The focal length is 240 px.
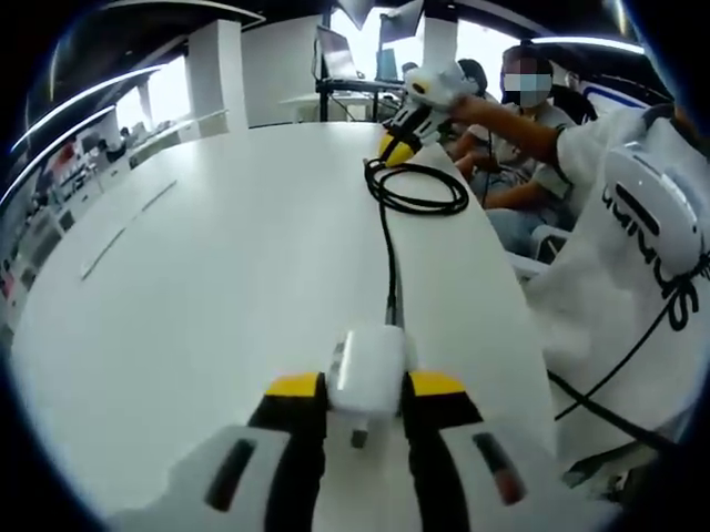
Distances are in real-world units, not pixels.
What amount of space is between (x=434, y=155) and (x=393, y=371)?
46.0 centimetres

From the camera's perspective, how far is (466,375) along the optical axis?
13.2 centimetres

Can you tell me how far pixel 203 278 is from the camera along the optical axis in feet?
0.611

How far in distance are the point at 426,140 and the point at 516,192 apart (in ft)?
1.873

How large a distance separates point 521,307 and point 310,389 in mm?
186

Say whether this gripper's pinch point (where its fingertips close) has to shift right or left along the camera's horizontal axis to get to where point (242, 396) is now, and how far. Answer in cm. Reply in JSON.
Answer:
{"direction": "left", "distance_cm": 7.3}

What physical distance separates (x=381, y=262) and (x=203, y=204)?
0.281 meters

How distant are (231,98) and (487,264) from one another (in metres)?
4.806

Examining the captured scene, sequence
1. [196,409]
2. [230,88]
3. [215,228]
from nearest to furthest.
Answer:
[196,409]
[215,228]
[230,88]

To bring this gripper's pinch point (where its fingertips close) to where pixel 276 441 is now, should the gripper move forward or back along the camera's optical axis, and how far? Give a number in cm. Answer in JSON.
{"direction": "back", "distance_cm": 7.3}

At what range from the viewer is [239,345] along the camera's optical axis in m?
0.145

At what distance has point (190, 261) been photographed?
20.3cm

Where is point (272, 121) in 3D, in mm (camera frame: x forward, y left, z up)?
(3904, 1807, 2968)

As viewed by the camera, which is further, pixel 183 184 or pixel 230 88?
pixel 230 88

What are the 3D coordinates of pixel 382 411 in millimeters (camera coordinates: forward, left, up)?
(86, -10, -63)

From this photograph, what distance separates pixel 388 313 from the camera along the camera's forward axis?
0.543 feet

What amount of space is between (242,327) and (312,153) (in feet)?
1.234

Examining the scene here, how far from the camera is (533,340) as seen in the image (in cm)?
14.5

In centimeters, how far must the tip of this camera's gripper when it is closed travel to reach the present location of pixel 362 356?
2.1

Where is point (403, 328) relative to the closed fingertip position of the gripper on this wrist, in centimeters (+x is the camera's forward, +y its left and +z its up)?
(3.5, -3.3, 0.6)

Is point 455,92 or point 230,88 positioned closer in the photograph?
point 455,92

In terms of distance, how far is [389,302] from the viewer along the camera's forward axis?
0.172 meters

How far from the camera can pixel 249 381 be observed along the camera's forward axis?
127mm

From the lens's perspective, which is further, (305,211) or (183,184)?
(183,184)

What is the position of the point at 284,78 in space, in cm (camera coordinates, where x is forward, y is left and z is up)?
(326.1, 146.3, 363.1)

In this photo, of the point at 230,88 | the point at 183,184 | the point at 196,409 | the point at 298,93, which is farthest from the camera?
the point at 298,93

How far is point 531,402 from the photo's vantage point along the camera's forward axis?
0.109 meters
